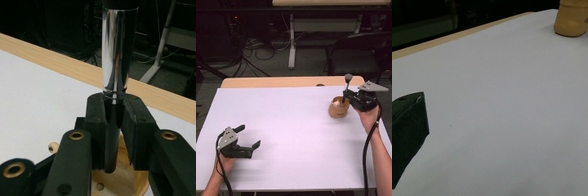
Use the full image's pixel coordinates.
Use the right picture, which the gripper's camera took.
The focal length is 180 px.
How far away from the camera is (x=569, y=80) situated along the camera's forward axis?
0.816 feet

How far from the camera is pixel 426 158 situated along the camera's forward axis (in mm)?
166

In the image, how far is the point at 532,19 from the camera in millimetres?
511

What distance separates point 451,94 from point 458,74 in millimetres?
51

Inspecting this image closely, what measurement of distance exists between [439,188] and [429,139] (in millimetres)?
54

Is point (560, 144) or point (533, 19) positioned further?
point (533, 19)

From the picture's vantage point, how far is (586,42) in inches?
13.86

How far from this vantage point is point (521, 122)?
0.191 m

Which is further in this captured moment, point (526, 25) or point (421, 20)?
point (421, 20)

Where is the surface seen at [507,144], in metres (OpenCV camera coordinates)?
(0.017, 0.045, 0.170)

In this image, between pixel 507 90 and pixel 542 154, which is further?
pixel 507 90

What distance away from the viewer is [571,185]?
13.4cm

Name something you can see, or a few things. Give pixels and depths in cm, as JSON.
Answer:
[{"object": "bowl", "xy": [574, 19], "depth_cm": 35.4}]

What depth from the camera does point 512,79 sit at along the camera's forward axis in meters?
0.261

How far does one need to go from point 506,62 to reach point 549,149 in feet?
0.603

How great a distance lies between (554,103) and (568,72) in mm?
85

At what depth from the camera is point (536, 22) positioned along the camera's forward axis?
0.485 meters

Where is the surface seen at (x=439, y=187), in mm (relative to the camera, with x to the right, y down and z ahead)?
(-40, 71, 143)
